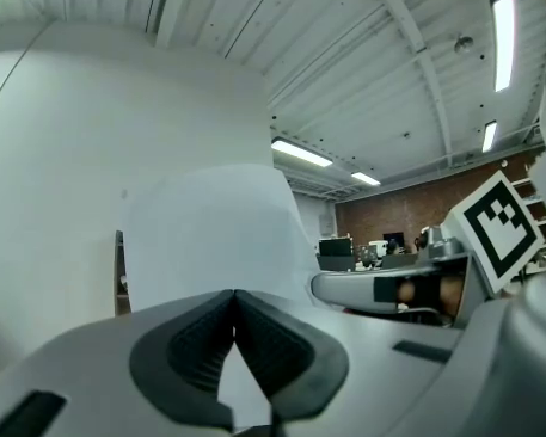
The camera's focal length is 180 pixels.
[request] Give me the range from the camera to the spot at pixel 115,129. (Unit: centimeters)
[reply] 67.3 centimeters
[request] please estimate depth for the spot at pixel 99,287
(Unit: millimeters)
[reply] 584 millimeters
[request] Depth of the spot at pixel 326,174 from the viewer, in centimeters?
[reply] 430.3 centimeters
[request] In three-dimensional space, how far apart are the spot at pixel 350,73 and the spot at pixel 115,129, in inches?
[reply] 86.5 inches
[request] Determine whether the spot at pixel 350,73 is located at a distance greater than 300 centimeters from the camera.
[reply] no
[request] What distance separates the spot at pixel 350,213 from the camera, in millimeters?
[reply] 5451 millimeters
